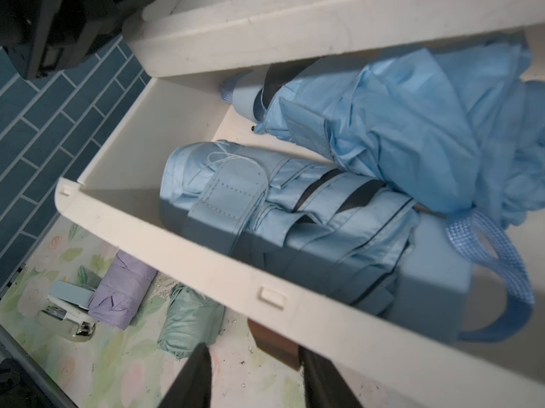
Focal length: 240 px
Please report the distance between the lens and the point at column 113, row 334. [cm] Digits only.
32.4
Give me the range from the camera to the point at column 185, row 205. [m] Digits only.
0.143
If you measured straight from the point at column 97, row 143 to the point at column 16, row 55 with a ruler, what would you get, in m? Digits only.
0.561
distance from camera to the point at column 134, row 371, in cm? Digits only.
29.2
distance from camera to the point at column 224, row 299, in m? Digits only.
0.091
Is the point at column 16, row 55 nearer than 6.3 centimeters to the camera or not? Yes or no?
No.
